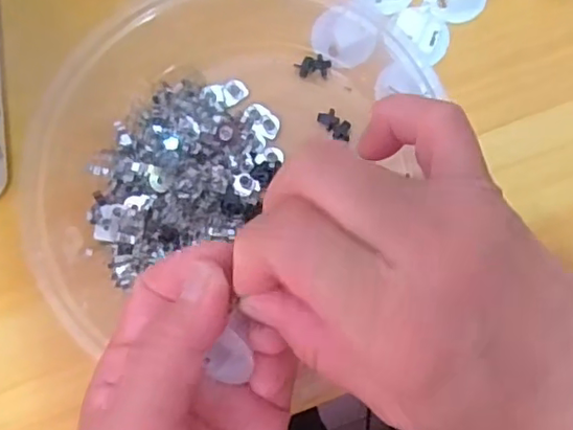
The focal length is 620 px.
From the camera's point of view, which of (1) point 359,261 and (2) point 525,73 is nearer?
(1) point 359,261

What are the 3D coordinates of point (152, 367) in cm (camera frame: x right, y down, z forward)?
(-4.0, 4.6, 19.0)

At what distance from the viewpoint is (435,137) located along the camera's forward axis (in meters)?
0.182

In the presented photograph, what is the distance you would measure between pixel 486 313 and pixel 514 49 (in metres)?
0.211

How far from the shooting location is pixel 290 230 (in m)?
0.169

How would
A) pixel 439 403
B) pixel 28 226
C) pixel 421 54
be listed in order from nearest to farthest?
1. pixel 439 403
2. pixel 28 226
3. pixel 421 54

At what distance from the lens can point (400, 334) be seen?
15.4 cm

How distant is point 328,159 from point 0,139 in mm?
210

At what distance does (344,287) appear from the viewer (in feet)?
0.526

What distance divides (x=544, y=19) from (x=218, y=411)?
0.835 feet

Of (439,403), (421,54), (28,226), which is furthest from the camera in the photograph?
(421,54)

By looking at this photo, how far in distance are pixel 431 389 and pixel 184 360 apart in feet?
0.253

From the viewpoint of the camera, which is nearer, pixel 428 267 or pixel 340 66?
pixel 428 267

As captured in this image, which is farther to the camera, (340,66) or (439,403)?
(340,66)

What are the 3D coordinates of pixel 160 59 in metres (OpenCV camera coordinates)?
(-0.061, -0.077, 0.323)

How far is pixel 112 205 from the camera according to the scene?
30.8 cm

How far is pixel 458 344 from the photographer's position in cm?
15.5

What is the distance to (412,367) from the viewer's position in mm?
155

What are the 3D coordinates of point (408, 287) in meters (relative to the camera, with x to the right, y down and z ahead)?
(0.031, 0.018, 0.156)

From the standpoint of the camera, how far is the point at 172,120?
1.043 feet

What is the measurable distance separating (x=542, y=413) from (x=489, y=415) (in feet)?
0.051

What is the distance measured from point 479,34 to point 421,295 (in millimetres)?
217

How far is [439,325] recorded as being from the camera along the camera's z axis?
15.5cm
